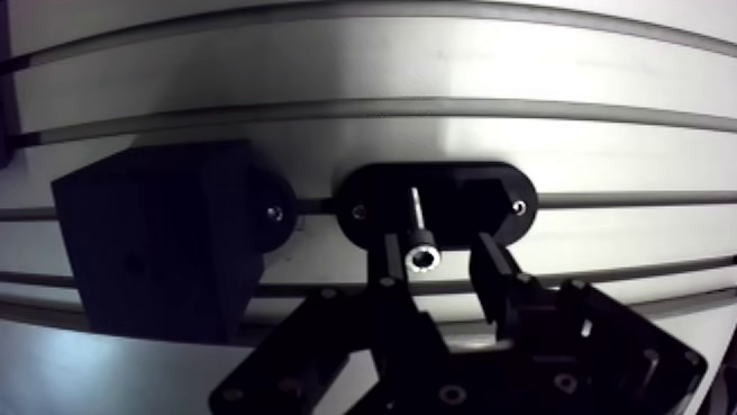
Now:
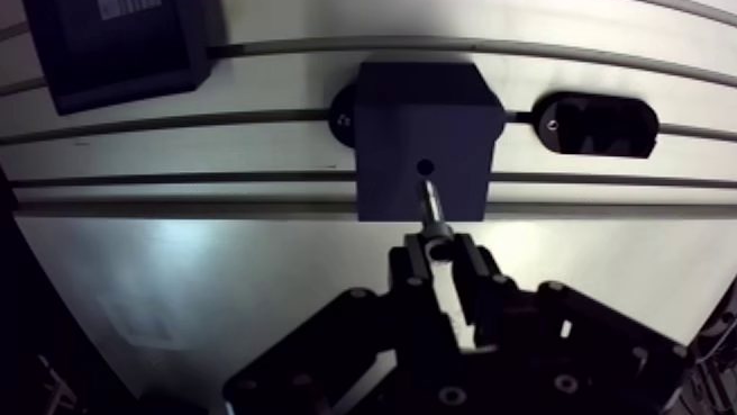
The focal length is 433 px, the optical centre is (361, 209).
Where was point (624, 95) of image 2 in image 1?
[475, 158]
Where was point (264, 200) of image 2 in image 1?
[71, 308]
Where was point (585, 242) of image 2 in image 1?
hidden
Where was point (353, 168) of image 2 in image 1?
hidden
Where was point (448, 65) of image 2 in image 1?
[212, 142]
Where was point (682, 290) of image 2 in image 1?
out of view
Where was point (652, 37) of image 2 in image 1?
[504, 69]
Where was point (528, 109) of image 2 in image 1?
[328, 194]
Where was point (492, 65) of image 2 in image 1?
[271, 138]
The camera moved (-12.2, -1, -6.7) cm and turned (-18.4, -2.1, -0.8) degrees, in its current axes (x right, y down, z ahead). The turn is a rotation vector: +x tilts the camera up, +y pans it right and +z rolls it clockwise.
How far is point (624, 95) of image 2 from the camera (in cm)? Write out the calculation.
Same point in image 1: (475, 158)
Lens distortion: too large to triangulate
Estimated depth ≈ 26.2 cm
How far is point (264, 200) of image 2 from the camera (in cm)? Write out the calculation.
Same point in image 1: (71, 308)
Lens distortion: too large to triangulate
Estimated depth ≈ 33.6 cm
